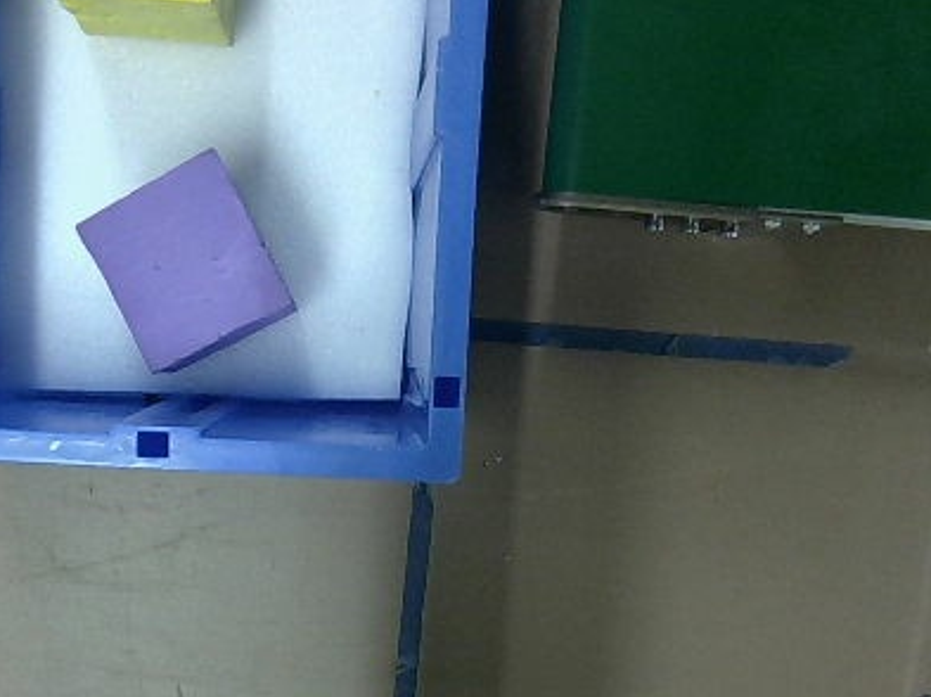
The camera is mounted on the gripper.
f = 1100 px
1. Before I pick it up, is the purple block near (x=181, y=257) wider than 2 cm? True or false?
True
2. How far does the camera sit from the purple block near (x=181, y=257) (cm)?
39 cm
